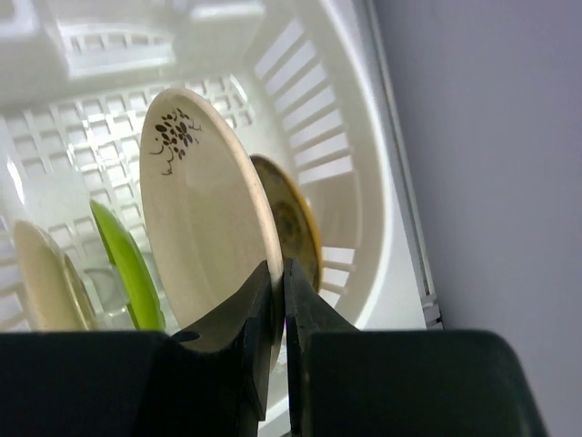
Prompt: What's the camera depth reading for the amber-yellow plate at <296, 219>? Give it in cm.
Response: 30.2 cm

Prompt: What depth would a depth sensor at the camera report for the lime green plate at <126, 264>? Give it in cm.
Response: 24.1 cm

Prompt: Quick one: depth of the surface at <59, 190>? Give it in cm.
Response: 34.2 cm

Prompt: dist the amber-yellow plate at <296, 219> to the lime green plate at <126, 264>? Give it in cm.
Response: 13.4 cm

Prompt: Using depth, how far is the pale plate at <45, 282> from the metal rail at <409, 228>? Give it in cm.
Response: 45.9 cm

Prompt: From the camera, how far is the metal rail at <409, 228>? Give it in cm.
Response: 54.3 cm

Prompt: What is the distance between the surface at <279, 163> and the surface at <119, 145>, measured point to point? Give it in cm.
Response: 17.4 cm

